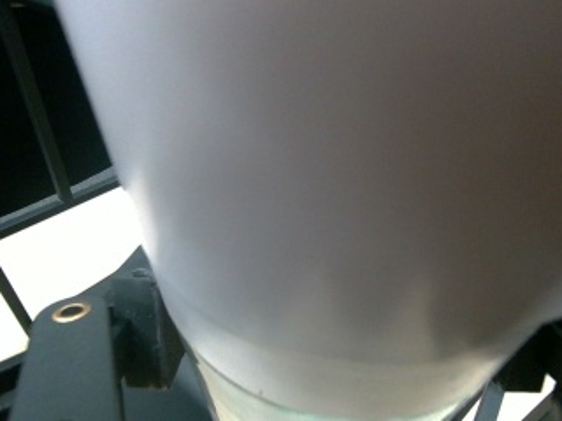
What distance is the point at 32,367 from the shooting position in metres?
0.059

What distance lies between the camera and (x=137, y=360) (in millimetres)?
77

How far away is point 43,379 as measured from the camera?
2.24 inches

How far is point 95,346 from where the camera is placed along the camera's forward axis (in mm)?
63
